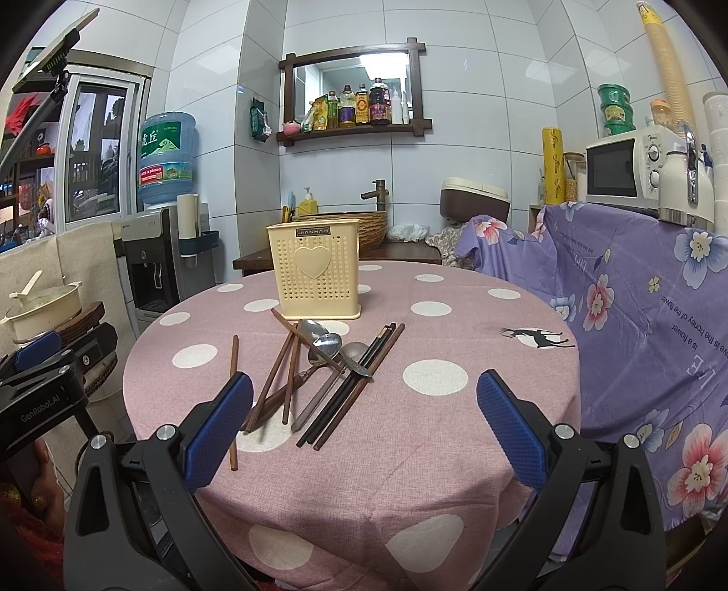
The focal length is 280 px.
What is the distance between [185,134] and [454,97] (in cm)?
123.9

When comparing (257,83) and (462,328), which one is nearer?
(462,328)

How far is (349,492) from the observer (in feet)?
0.515

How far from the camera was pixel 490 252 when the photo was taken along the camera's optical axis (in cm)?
80.7

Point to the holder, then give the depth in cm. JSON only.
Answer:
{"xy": [314, 268], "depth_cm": 42.4}

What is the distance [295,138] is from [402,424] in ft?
4.590

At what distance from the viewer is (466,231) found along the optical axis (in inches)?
34.37

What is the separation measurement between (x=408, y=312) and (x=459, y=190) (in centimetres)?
76.9

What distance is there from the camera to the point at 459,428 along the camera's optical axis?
211 mm

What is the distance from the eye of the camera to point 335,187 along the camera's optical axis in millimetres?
1327

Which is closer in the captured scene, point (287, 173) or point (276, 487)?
point (276, 487)

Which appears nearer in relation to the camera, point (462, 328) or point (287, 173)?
point (462, 328)

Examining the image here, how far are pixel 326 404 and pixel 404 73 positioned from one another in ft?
4.886

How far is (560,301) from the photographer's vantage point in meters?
0.808

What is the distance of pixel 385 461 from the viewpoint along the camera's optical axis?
18.4cm

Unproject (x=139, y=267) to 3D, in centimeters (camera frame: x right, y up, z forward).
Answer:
(-96.5, 11.0, 91.0)

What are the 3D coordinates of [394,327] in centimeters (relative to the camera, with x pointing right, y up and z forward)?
(4.3, -4.9, 40.7)

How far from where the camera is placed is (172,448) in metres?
0.056
